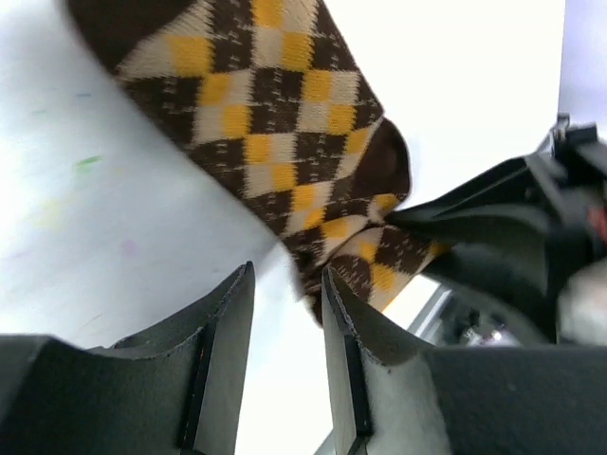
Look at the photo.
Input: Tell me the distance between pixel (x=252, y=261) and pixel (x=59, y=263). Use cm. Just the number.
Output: 7.6
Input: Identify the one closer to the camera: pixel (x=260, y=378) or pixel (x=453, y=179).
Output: pixel (x=260, y=378)
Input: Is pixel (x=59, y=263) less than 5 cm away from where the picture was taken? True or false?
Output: False
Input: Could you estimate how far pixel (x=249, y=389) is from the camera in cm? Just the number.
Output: 18.3
